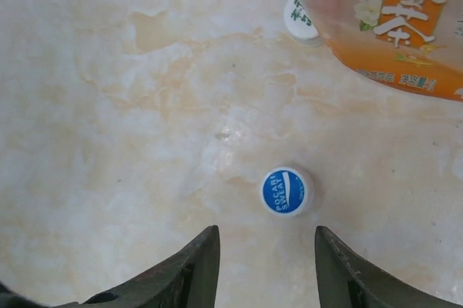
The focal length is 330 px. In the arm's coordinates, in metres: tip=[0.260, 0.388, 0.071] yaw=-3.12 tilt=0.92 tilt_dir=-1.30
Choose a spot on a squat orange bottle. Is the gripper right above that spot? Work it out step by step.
Squat orange bottle: pixel (451, 46)
Where the gripper would land: (298, 221)
Offset right in the image ~ 0.075 m
Offset up in the image ~ 0.075 m
Image right, in the arm's axes = (cos(yaw), sin(yaw)) = (cos(-3.12), sin(-3.12)) = (-1.000, -0.022)
Image up, in the arm's axes = (-sin(yaw), cos(yaw)) = (0.022, -1.000)
Move = offset right * image right + offset up * image up = 0.075 * (-1.000, -0.022) + 0.075 * (0.022, -1.000) = (-0.073, -0.077) m
Target = tip + move = (0.260, 0.388) + (-0.073, -0.077) = (0.187, 0.311) m
Length of the move = sqrt((-0.073)**2 + (-0.077)**2) = 0.106 m
Lined up (within 0.02 m)? 0.106 >= 0.02, so no
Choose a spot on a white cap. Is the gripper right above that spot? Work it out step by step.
White cap: pixel (300, 26)
Where the gripper would land: (298, 221)
Offset right in the image ~ 0.004 m
Offset up in the image ~ 0.113 m
Image right, in the arm's axes = (cos(yaw), sin(yaw)) = (cos(-3.12), sin(-3.12)) = (-1.000, -0.022)
Image up, in the arm's axes = (-sin(yaw), cos(yaw)) = (0.022, -1.000)
Move = offset right * image right + offset up * image up = 0.004 * (-1.000, -0.022) + 0.113 * (0.022, -1.000) = (-0.002, -0.113) m
Target = tip + move = (0.260, 0.388) + (-0.002, -0.113) = (0.258, 0.275) m
Length of the move = sqrt((-0.002)**2 + (-0.113)**2) = 0.113 m
Lined up (within 0.02 m)? 0.113 >= 0.02, so no
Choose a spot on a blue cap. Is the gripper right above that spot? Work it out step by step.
Blue cap: pixel (286, 190)
Where the gripper would land: (298, 221)
Offset right in the image ~ -0.003 m
Offset up in the image ~ 0.019 m
Image right, in the arm's axes = (cos(yaw), sin(yaw)) = (cos(-3.12), sin(-3.12)) = (-1.000, -0.022)
Image up, in the arm's axes = (-sin(yaw), cos(yaw)) = (0.022, -1.000)
Move = offset right * image right + offset up * image up = -0.003 * (-1.000, -0.022) + 0.019 * (0.022, -1.000) = (0.003, -0.019) m
Target = tip + move = (0.260, 0.388) + (0.003, -0.019) = (0.263, 0.369) m
Length of the move = sqrt(0.003**2 + (-0.019)**2) = 0.019 m
Lined up (within 0.02 m)? 0.019 < 0.02, so yes
